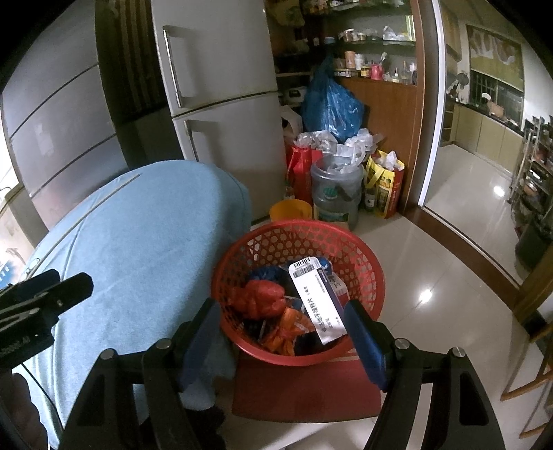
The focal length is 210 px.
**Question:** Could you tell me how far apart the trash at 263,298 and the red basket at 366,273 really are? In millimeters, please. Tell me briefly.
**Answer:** 161 mm

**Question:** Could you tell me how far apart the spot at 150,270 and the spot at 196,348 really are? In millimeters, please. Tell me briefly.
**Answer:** 233 mm

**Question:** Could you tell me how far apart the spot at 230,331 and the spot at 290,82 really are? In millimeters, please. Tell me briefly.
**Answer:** 1537 mm

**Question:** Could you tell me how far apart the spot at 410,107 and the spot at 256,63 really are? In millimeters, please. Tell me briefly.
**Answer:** 792 mm

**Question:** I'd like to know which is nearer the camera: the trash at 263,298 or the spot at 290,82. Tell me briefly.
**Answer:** The trash at 263,298.

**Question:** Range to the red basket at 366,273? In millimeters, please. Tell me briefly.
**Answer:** Close to 306 mm.

